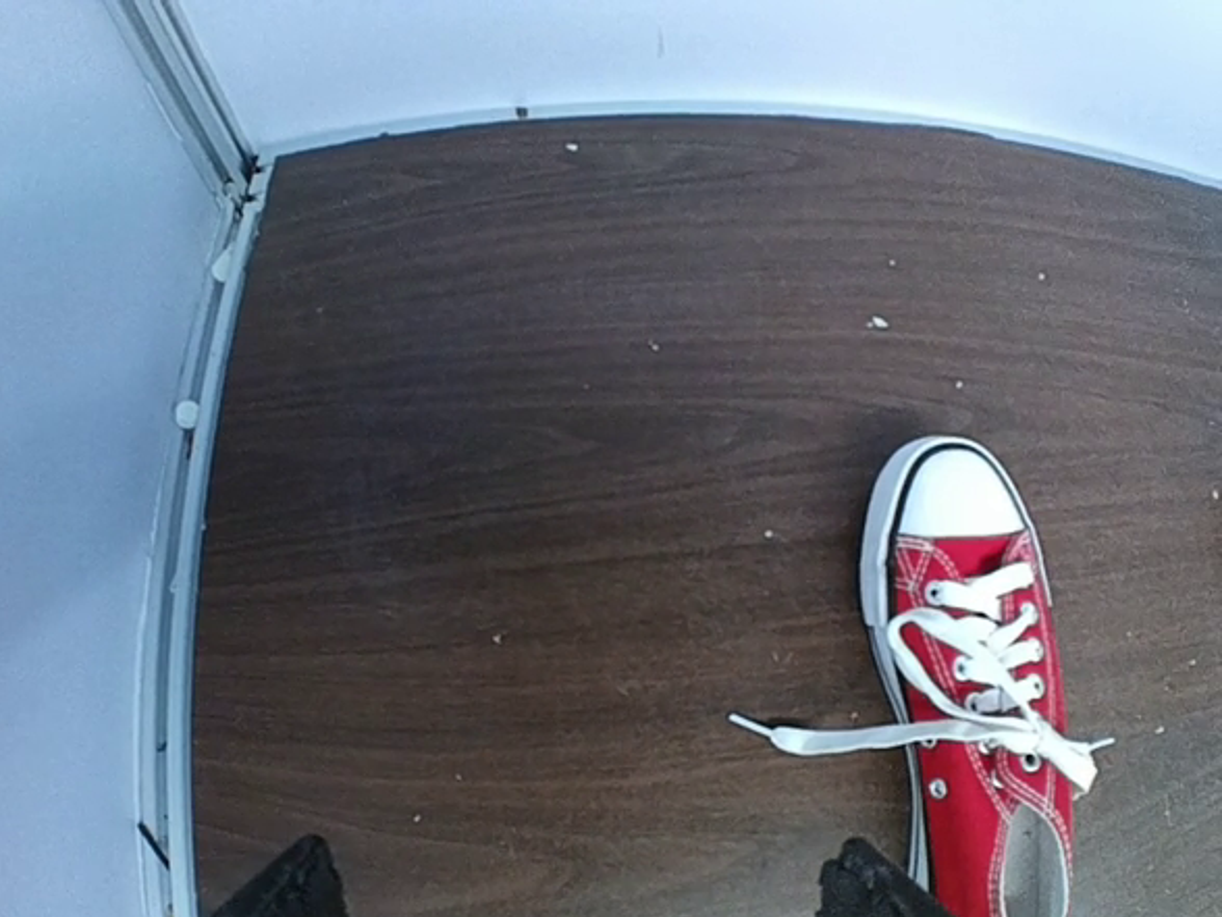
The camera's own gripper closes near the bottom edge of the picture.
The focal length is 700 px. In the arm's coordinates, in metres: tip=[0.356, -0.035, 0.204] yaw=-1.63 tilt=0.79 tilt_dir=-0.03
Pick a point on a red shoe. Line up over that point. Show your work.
Red shoe: pixel (957, 597)
Spot straight below the gripper: (596, 816)
Gap right in the image ≈ 0.146 m
Gap up in the image ≈ 0.078 m
Image right, in the arm's axes = (cos(yaw), sin(yaw)) = (cos(-1.63), sin(-1.63)) = (-0.059, -0.998)
Image up, in the arm's axes = (-sin(yaw), cos(yaw)) = (0.998, -0.059)
Move = gap right × image right + gap up × image up = 0.146 × (-0.059, -0.998) + 0.078 × (0.998, -0.059) = (0.069, -0.150) m
New position = tip + move = (0.356, -0.035) + (0.069, -0.150) = (0.425, -0.185) m
Length of the move = √(0.069² + (-0.150)²) = 0.165 m
Lined up before moving (within 0.02 m)? 0.165 ≥ 0.02, so no
